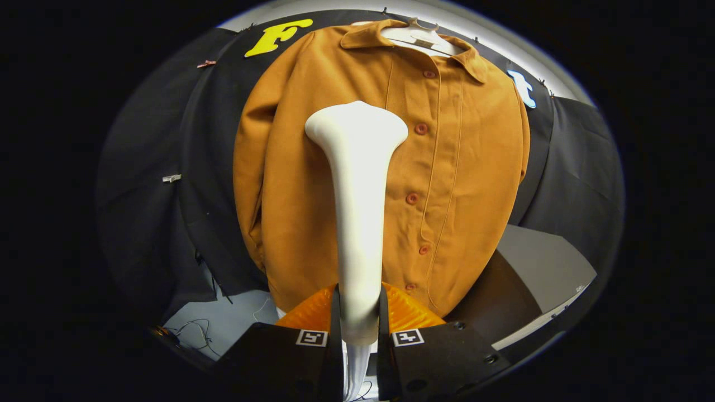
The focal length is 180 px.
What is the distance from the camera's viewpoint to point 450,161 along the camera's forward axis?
0.198 metres

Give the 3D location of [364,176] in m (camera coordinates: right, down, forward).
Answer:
(0.002, -0.026, 0.126)

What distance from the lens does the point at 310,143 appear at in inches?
7.32

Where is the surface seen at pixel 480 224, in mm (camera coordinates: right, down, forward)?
(168, 25, 221)

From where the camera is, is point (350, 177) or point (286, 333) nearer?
point (286, 333)

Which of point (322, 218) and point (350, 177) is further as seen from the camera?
point (322, 218)

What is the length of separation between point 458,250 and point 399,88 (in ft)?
0.861

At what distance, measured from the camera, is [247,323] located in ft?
2.620

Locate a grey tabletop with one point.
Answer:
[544, 262]

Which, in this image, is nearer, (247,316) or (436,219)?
(436,219)

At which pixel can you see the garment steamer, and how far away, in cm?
[357,212], 12.1 cm

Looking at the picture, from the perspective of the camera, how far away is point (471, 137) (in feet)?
0.614

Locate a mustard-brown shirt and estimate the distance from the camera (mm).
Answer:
(313,183), 201 mm

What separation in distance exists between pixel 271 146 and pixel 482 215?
0.290 m

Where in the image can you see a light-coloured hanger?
[422, 34]

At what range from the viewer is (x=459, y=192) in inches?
8.27

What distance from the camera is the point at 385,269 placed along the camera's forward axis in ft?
0.775

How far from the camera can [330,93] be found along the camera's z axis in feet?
0.558

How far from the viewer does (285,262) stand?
0.731ft

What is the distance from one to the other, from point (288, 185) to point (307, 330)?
0.173 meters

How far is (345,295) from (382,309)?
2.9 cm
